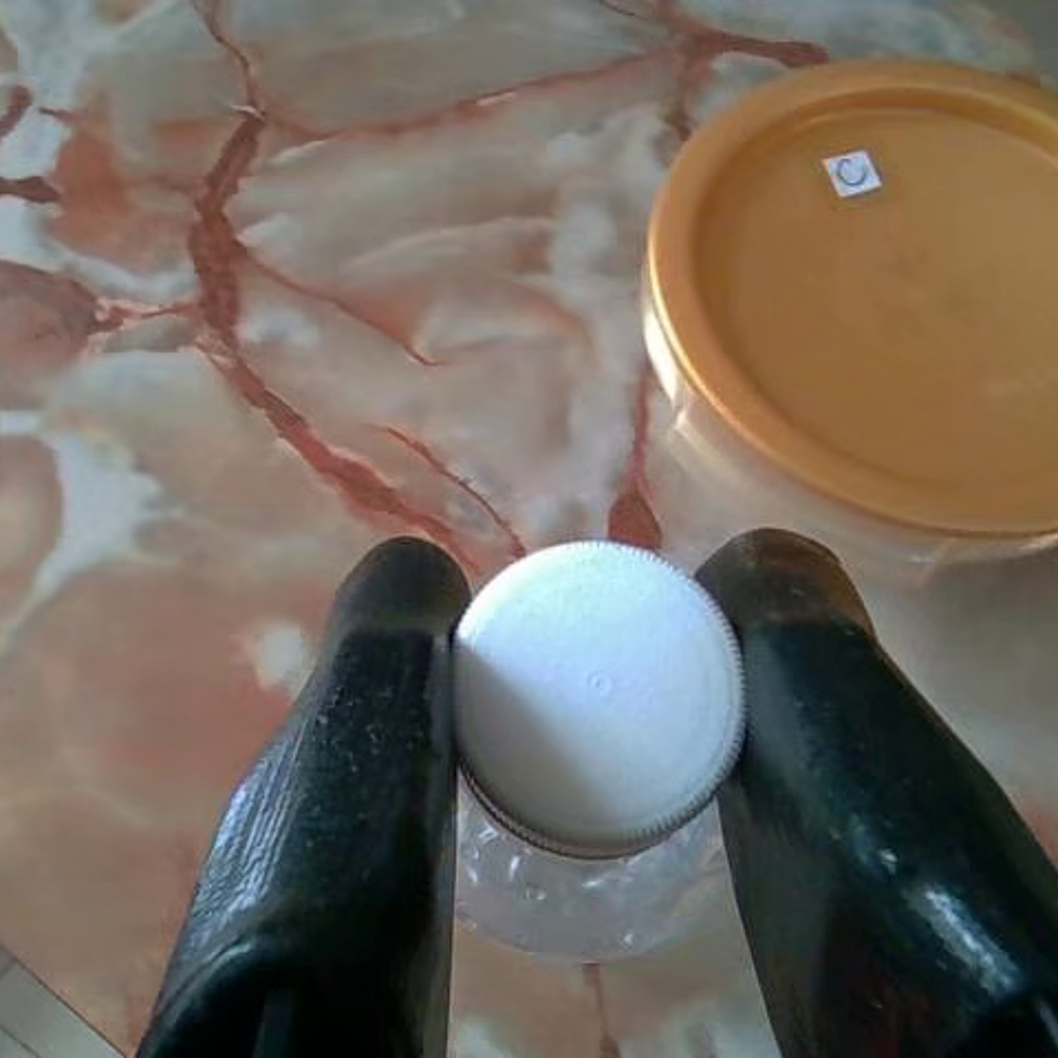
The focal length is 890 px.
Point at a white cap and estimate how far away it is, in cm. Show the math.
Position in the image: (596, 662)
Opposite edges: (599, 543), (599, 856)
Size in pixels = 856 − 543 = 313 px
Real size ≈ 2.8 cm
Depth = focal length × real size / size in pixels = 890 × 2.8 / 313 = 8.0 cm
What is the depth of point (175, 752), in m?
0.216
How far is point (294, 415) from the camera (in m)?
0.254
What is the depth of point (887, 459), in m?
0.185
